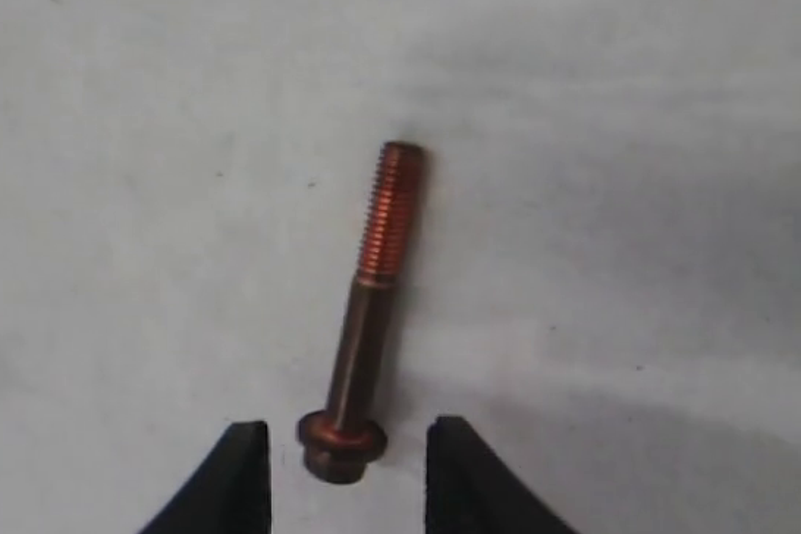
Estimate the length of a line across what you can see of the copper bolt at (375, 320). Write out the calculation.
Physical size ≈ 7.1 cm
Opposite edges: (328, 482), (425, 154)
Size in pixels = √((425 - 328)² + (482 - 154)²) = 342 px
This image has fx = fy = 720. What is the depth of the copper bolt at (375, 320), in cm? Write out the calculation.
Distance = focal length × physical size / size in pixels = 720 × 7.1 / 342 = 14.9 cm
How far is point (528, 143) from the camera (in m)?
0.136
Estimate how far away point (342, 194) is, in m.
0.151
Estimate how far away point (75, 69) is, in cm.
16.4
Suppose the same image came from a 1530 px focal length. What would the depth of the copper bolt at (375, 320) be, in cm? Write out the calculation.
Distance = focal length × physical size / size in pixels = 1530 × 7.1 / 342 = 31.8 cm
